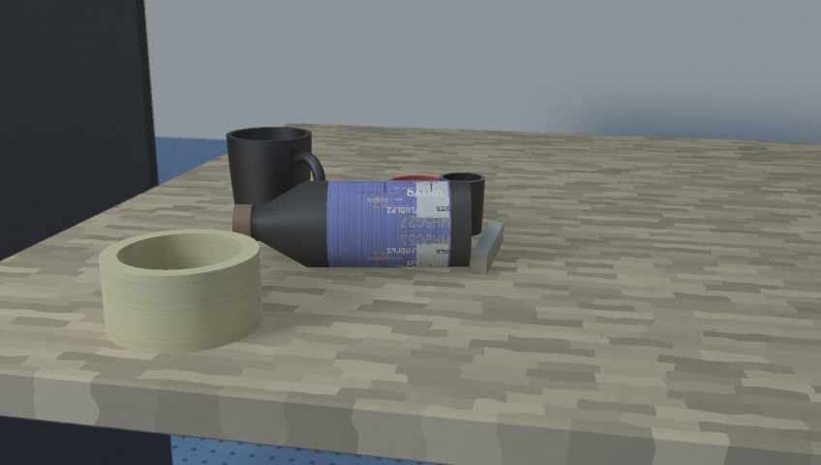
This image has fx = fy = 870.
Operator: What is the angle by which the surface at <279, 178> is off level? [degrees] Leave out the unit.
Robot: 86
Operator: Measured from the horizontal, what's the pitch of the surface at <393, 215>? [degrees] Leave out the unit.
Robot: 63
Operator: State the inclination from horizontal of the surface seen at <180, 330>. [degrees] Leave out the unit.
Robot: 90
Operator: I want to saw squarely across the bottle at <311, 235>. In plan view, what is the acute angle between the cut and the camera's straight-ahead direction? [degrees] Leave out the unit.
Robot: 1
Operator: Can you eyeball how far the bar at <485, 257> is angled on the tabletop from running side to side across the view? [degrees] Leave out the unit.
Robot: 76
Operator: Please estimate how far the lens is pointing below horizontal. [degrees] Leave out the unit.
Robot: 16
